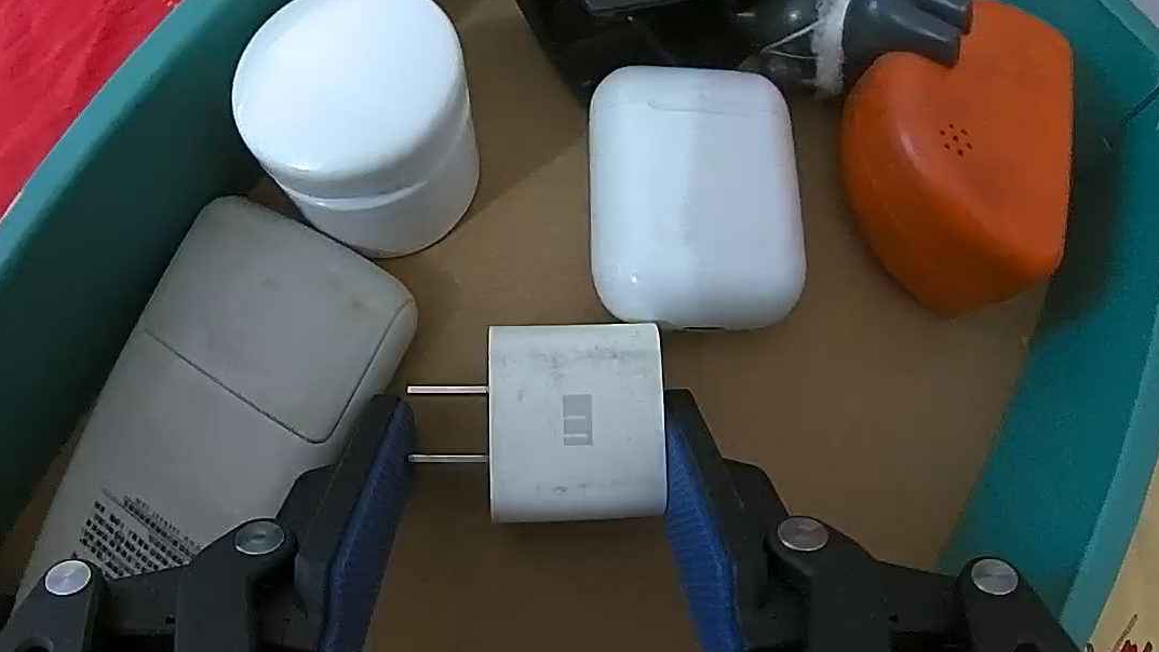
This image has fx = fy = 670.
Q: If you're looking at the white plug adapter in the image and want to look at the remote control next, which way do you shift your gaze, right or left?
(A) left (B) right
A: (A) left
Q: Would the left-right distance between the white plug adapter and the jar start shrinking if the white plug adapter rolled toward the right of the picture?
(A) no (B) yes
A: (A) no
